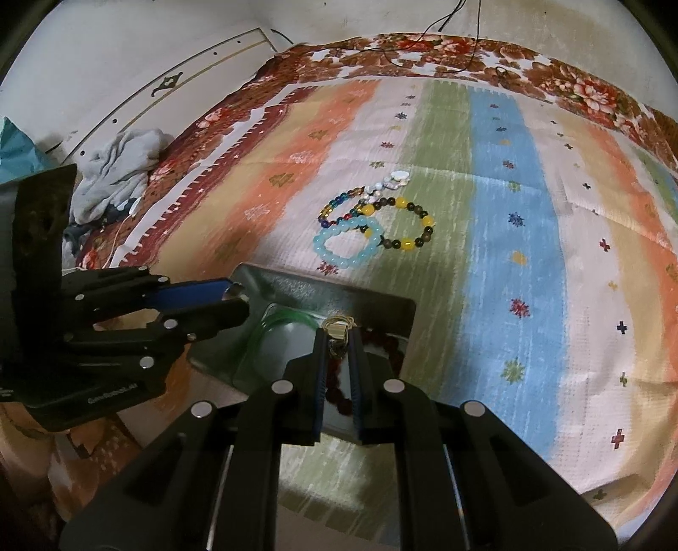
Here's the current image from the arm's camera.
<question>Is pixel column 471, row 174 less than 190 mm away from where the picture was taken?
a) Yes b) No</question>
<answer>b) No</answer>
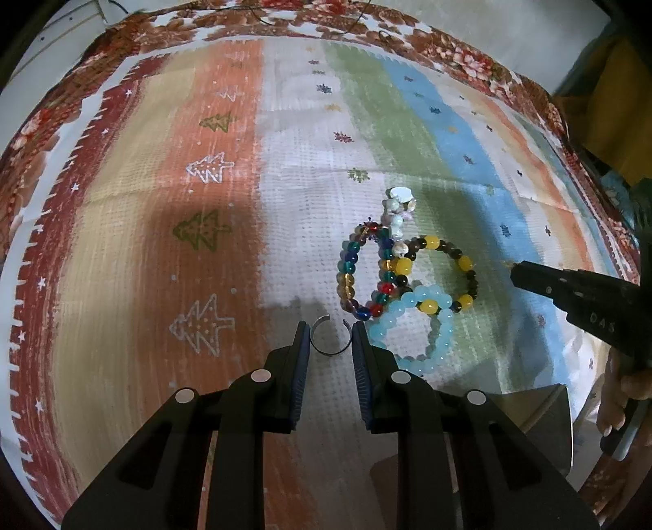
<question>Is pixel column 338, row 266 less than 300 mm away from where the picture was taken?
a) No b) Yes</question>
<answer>b) Yes</answer>
